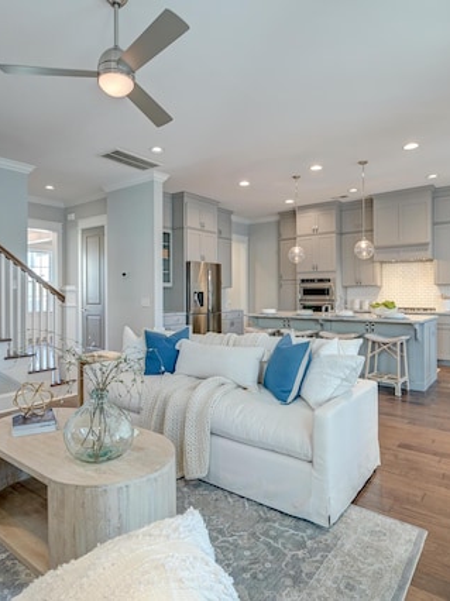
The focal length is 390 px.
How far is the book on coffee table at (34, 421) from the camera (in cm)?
217.4
